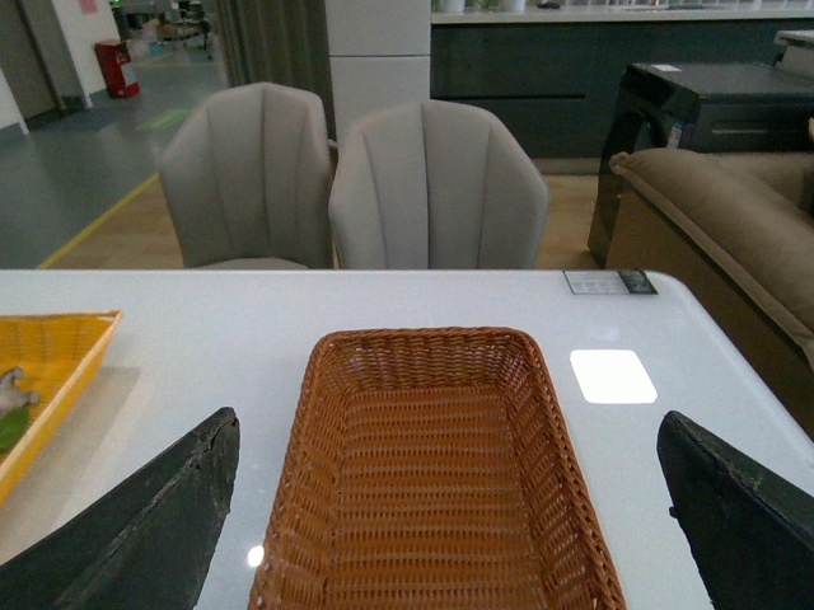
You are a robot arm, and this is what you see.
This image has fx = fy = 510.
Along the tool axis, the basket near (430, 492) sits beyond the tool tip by 24.2 centimetres.
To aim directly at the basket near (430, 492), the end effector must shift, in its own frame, down.
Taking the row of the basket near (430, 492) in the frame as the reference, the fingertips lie above it.
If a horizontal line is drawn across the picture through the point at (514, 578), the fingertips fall above it.
